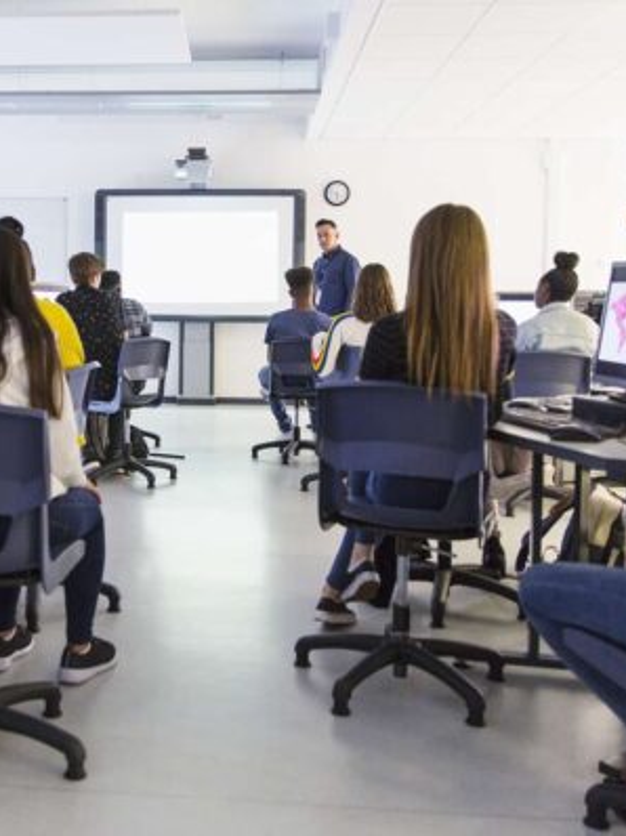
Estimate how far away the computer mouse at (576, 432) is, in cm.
259.0
